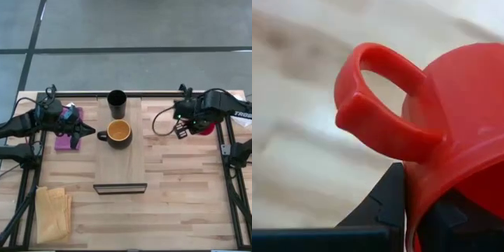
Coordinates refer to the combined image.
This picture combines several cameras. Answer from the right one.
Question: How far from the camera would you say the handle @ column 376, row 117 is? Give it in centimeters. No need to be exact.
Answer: 8 centimeters from the camera.

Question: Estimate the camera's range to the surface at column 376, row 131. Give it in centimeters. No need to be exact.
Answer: I'd estimate 8 centimeters.

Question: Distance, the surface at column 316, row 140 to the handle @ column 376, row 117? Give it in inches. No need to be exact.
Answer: Estimated: 9 inches.

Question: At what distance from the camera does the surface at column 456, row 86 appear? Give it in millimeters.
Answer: Depth: 101 millimeters.

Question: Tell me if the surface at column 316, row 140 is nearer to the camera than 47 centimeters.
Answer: Yes

